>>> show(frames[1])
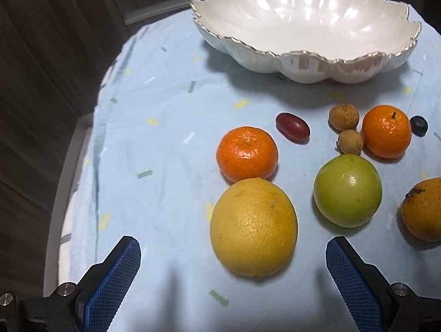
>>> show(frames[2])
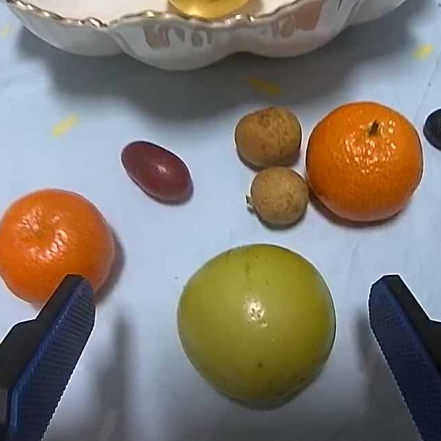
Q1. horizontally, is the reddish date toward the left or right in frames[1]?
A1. right

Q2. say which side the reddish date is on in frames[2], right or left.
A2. left

